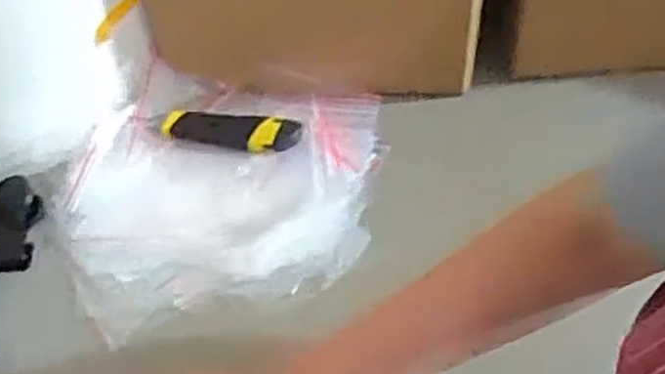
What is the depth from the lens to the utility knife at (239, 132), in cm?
73.0
